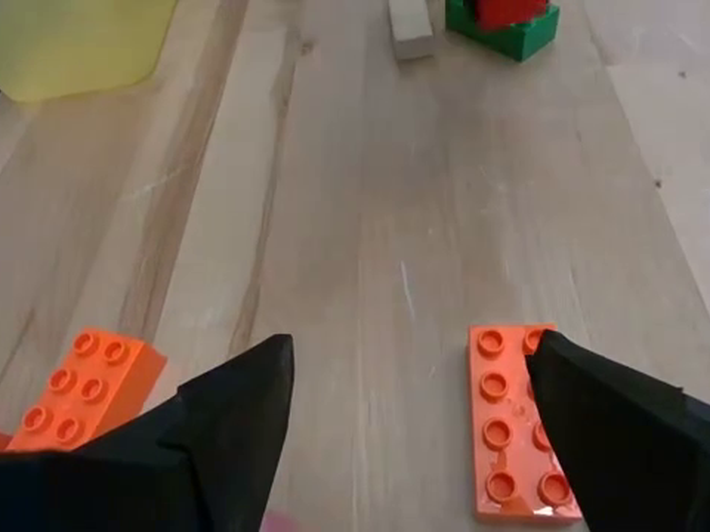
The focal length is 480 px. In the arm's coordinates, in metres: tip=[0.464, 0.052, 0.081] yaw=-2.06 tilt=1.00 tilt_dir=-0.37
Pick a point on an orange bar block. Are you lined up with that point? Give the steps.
Orange bar block: at (516, 421)
Where the gripper would land if it went straight down: (438, 449)
Error right in the image ~ 0.027 m
Error up in the image ~ 0.003 m
Image right, in the arm's axes = (cos(yaw), sin(yaw)) = (cos(-2.06), sin(-2.06)) = (-0.470, -0.883)
Image up, in the arm's axes = (-sin(yaw), cos(yaw)) = (0.883, -0.470)
Move = error right * image right + error up * image up = 0.027 * (-0.470, -0.883) + 0.003 * (0.883, -0.470) = (-0.010, -0.025) m
Goal = tip + move = (0.464, 0.052) + (-0.010, -0.025) = (0.454, 0.027) m
Length of the move = sqrt((-0.010)**2 + (-0.025)**2) = 0.027 m
Lined up (within 0.02 m)? 0.027 >= 0.02, so no
